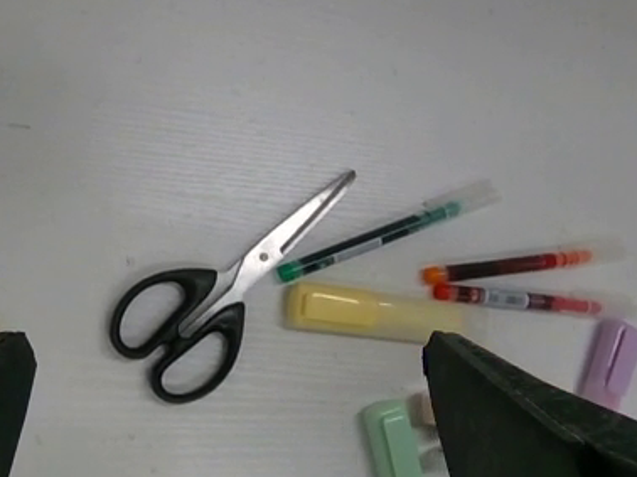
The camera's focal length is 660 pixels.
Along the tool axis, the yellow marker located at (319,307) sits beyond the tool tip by 4.6in.
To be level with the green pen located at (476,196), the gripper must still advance 7.7in.
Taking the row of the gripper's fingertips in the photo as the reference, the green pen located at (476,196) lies above it.
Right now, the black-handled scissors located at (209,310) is 7.1in from the gripper tips.
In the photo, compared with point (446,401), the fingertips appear higher.
